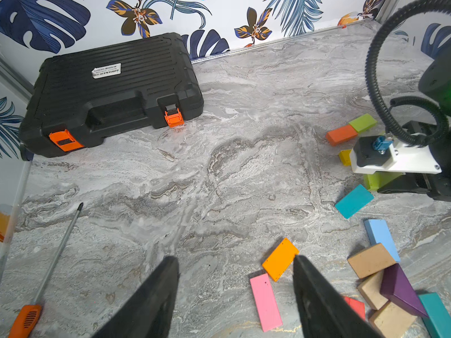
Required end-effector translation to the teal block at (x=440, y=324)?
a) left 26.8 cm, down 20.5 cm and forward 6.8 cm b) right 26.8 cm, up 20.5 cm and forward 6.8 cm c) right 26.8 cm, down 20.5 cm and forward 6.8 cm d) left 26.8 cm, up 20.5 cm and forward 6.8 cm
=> c
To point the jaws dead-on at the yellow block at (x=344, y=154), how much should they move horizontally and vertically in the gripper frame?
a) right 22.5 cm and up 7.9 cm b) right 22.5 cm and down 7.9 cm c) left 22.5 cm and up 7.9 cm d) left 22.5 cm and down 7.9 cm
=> b
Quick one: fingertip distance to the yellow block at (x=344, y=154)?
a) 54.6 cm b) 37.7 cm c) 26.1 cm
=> b
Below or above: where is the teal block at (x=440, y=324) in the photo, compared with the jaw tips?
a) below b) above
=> a
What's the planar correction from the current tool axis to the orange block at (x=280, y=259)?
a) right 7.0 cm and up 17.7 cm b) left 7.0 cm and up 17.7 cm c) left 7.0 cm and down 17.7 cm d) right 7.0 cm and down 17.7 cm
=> d
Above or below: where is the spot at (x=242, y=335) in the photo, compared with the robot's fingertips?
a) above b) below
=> b
